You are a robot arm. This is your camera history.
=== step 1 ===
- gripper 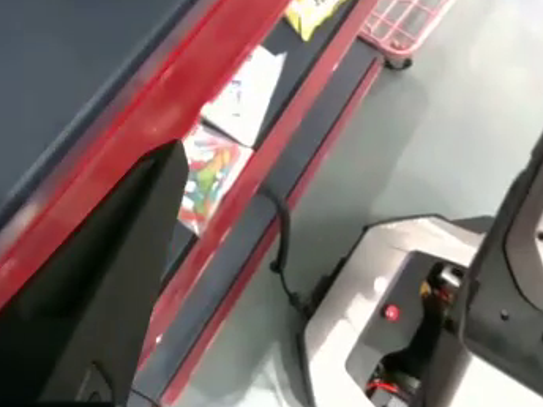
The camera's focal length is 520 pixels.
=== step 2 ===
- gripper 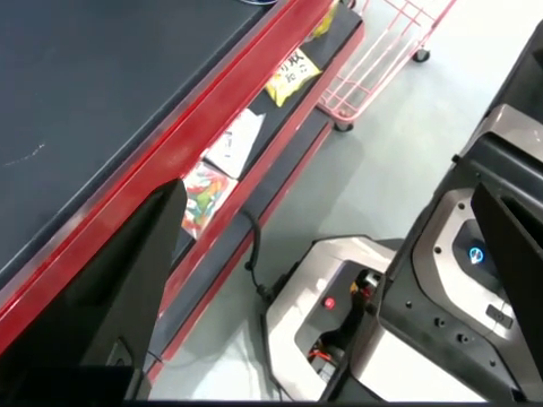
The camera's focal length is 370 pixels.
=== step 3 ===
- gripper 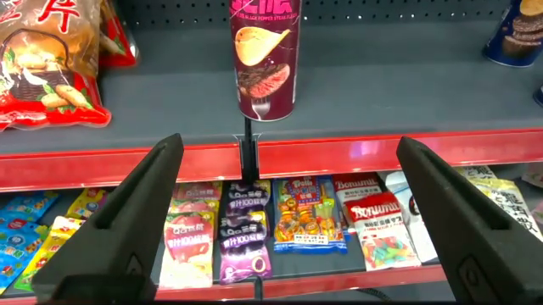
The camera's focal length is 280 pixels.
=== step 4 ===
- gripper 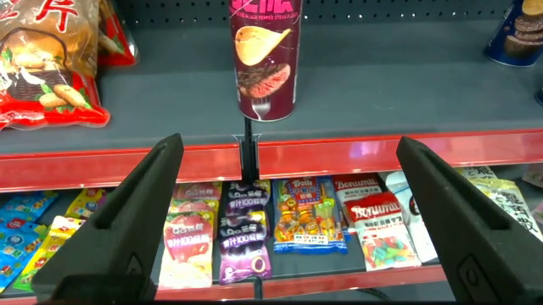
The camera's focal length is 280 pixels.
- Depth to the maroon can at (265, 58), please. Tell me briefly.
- The maroon can at (265, 58) sits 244 mm from the camera.
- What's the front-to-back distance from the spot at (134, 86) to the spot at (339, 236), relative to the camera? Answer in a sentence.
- Along the viewing axis, the spot at (339, 236) lies beyond the spot at (134, 86) by 286 mm.
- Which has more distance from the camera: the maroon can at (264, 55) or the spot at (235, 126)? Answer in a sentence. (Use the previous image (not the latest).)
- From the camera's viewpoint, the farther of the spot at (235, 126) and the maroon can at (264, 55) is the spot at (235, 126).
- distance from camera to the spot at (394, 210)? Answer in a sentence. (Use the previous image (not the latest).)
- The spot at (394, 210) appears at a camera distance of 689 mm.
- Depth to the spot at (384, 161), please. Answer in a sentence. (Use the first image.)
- From where the picture was taken, the spot at (384, 161) is about 1284 mm away.
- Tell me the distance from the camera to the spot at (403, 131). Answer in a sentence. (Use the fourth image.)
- The distance from the camera to the spot at (403, 131) is 297 mm.
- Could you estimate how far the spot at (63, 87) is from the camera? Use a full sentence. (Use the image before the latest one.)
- The distance between the camera and the spot at (63, 87) comes out to 272 mm.
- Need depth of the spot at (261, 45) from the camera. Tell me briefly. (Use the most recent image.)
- The spot at (261, 45) sits 235 mm from the camera.
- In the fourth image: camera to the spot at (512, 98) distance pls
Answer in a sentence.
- Relative to the camera, the spot at (512, 98) sits at a depth of 340 mm.
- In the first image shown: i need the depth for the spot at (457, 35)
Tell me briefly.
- The depth at the spot at (457, 35) is 1384 mm.
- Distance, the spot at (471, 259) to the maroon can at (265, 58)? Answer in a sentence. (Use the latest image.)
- The Euclidean distance from the spot at (471, 259) to the maroon can at (265, 58) measures 211 mm.
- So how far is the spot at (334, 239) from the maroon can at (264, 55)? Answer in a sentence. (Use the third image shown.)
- The Euclidean distance from the spot at (334, 239) to the maroon can at (264, 55) measures 498 mm.
